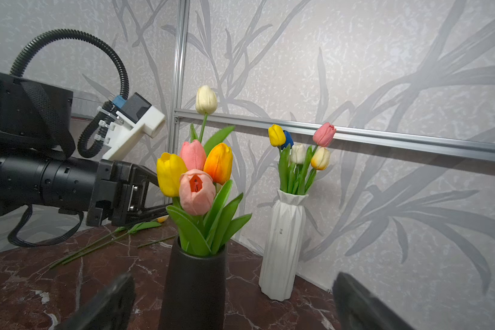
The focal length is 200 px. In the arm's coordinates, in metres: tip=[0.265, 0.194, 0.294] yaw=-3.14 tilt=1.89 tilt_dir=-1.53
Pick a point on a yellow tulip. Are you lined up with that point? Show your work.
Yellow tulip: pixel (171, 167)
Where the gripper would land if it went straight down: below the image
Gap right in the image ≈ -0.063 m
Gap up in the image ≈ 0.119 m
Image right, in the arm's axes = (cos(yaw), sin(yaw)) = (cos(-3.14), sin(-3.14)) = (-1.000, -0.002)
Image up, in the arm's axes = (-sin(yaw), cos(yaw)) = (0.002, -1.000)
Move = gap right · image right + gap up · image up = -0.063 · (-1.000, -0.002) + 0.119 · (0.002, -1.000) = (0.063, -0.119) m
Goal = tip + move = (0.265, 0.194) + (0.063, -0.119) = (0.328, 0.075) m
Length of the move = √(0.063² + (-0.119)²) = 0.135 m
Lined up (within 0.02 m)? 0.135 ≥ 0.02, so no
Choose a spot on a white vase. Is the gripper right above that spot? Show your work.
White vase: pixel (288, 216)
Where the gripper would land if it went straight down: below the image
Gap right in the image ≈ 0.142 m
Gap up in the image ≈ 0.339 m
Image right, in the arm's axes = (cos(yaw), sin(yaw)) = (cos(-3.14), sin(-3.14)) = (-1.000, -0.002)
Image up, in the arm's axes = (-sin(yaw), cos(yaw)) = (0.002, -1.000)
Move = gap right · image right + gap up · image up = 0.142 · (-1.000, -0.002) + 0.339 · (0.002, -1.000) = (-0.141, -0.339) m
Goal = tip + move = (0.265, 0.194) + (-0.141, -0.339) = (0.124, -0.145) m
Length of the move = √((-0.141)² + (-0.339)²) = 0.367 m
Lined up (within 0.02 m)? 0.367 ≥ 0.02, so no
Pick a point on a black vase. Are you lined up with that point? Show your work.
Black vase: pixel (191, 318)
Where the gripper would land if it went straight down: below the image
Gap right in the image ≈ -0.027 m
Gap up in the image ≈ 0.129 m
Image right, in the arm's axes = (cos(yaw), sin(yaw)) = (cos(-3.14), sin(-3.14)) = (-1.000, -0.002)
Image up, in the arm's axes = (-sin(yaw), cos(yaw)) = (0.002, -1.000)
Move = gap right · image right + gap up · image up = -0.027 · (-1.000, -0.002) + 0.129 · (0.002, -1.000) = (0.027, -0.129) m
Goal = tip + move = (0.265, 0.194) + (0.027, -0.129) = (0.292, 0.065) m
Length of the move = √(0.027² + (-0.129)²) = 0.132 m
Lined up (within 0.02 m)? 0.132 ≥ 0.02, so no
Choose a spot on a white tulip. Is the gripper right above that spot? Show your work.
White tulip: pixel (298, 150)
Where the gripper would land if it went straight down: below the image
Gap right in the image ≈ 0.148 m
Gap up in the image ≈ 0.363 m
Image right, in the arm's axes = (cos(yaw), sin(yaw)) = (cos(-3.14), sin(-3.14)) = (-1.000, -0.002)
Image up, in the arm's axes = (-sin(yaw), cos(yaw)) = (0.002, -1.000)
Move = gap right · image right + gap up · image up = 0.148 · (-1.000, -0.002) + 0.363 · (0.002, -1.000) = (-0.147, -0.363) m
Goal = tip + move = (0.265, 0.194) + (-0.147, -0.363) = (0.118, -0.169) m
Length of the move = √((-0.147)² + (-0.363)²) = 0.392 m
Lined up (within 0.02 m)? 0.392 ≥ 0.02, so no
